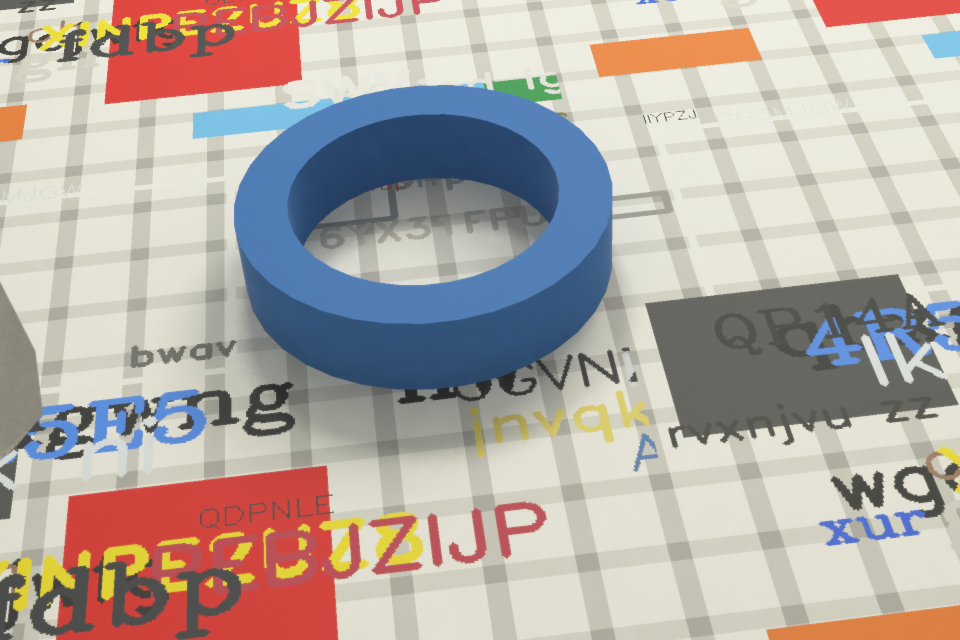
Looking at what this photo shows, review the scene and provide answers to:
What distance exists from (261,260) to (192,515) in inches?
2.89

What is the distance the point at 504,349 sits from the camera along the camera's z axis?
0.428 m

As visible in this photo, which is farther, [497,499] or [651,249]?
[651,249]

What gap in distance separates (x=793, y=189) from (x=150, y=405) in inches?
7.83

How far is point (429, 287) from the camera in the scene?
1.393 feet

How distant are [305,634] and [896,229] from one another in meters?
0.211

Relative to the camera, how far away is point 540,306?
1.394 feet

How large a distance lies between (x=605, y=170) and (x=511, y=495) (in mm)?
105

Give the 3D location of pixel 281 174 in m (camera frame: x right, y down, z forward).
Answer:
(-0.057, -0.041, 0.463)

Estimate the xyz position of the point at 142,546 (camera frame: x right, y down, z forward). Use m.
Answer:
(-0.082, 0.055, 0.396)

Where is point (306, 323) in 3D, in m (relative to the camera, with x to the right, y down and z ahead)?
(-0.046, 0.001, 0.428)

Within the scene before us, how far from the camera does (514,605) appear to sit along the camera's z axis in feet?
1.241

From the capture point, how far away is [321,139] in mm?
474

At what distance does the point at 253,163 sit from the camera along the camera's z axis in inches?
18.41

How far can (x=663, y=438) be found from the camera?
0.414 meters

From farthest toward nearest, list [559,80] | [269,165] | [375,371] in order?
[559,80] > [269,165] > [375,371]

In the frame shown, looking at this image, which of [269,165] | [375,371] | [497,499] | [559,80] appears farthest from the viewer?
[559,80]

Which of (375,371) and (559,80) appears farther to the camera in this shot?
(559,80)

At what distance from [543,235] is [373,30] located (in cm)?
15.4

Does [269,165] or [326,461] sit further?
[269,165]

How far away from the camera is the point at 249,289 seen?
45.0 centimetres

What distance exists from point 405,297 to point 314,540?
0.069 meters

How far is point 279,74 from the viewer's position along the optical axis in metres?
0.543
